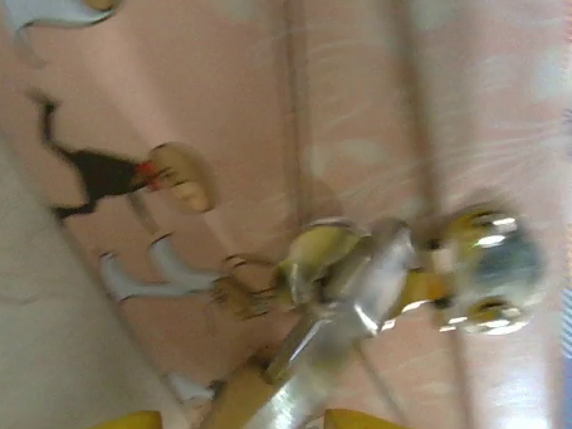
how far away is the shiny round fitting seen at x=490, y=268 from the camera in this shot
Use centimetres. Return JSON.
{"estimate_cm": 8.6}

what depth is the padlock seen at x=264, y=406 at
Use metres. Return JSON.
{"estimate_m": 0.092}

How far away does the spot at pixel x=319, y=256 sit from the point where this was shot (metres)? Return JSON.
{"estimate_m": 0.090}

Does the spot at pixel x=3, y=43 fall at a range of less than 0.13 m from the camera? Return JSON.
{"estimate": true}

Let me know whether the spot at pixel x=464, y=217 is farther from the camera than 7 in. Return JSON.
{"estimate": false}

